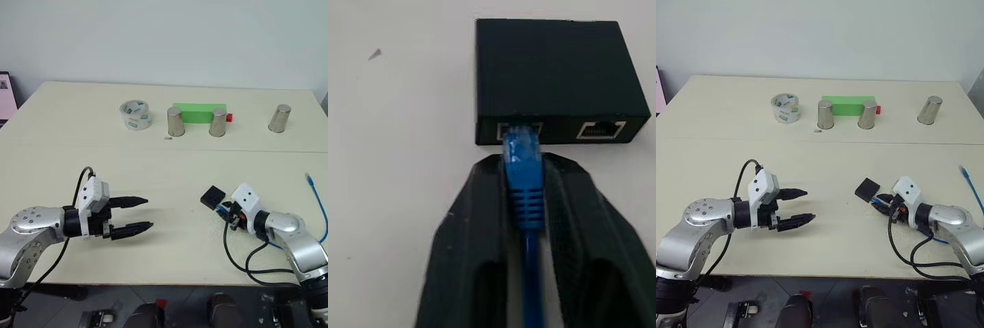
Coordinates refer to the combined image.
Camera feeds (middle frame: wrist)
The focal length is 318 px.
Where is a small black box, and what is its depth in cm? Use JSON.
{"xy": [554, 72], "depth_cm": 10.7}
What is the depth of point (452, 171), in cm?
10.7
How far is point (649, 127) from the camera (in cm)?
12.1
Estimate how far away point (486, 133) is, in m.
0.105
